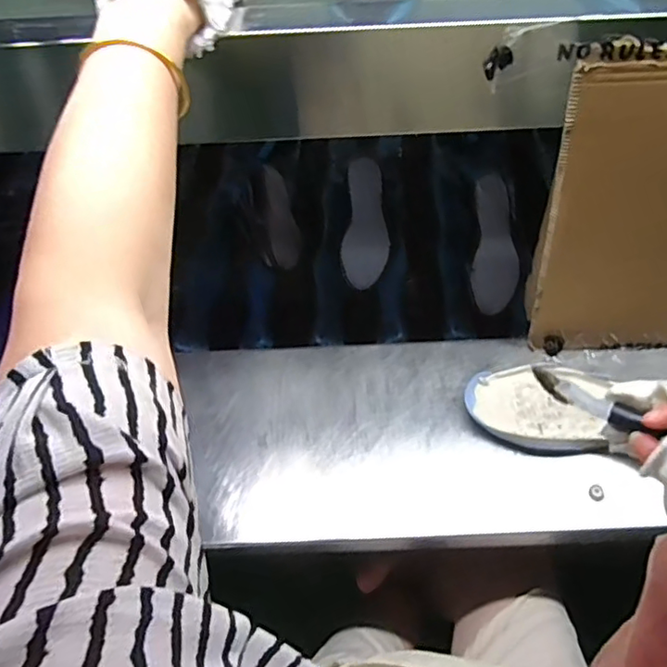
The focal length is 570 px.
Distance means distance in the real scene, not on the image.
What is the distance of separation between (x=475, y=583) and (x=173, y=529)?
0.66 meters

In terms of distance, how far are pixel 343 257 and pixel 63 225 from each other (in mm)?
615

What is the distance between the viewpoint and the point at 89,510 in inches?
7.45

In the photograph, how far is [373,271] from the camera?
867mm

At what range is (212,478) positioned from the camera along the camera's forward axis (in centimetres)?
67.6

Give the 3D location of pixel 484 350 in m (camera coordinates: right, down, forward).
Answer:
(0.199, 0.021, 0.731)

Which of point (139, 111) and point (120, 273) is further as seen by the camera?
point (139, 111)

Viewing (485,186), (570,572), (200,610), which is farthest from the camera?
(485,186)

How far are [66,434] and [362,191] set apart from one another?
0.73m

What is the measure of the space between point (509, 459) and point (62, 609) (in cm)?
55.2

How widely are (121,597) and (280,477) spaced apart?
500 mm

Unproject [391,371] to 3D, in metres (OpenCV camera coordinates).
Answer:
(0.076, 0.046, 0.719)

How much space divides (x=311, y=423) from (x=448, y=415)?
163mm

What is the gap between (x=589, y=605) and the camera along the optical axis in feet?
2.28

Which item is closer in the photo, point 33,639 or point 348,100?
point 33,639

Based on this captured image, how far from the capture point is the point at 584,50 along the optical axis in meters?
0.39

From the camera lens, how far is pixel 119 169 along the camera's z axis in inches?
11.11

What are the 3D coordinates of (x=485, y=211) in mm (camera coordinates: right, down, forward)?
(233, -186, 828)

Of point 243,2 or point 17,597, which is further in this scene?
point 243,2

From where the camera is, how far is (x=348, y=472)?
2.144 ft

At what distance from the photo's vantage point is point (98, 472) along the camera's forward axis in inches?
7.90

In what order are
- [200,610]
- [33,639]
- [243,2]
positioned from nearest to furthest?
[33,639] → [200,610] → [243,2]

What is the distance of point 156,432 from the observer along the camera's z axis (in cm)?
22.3
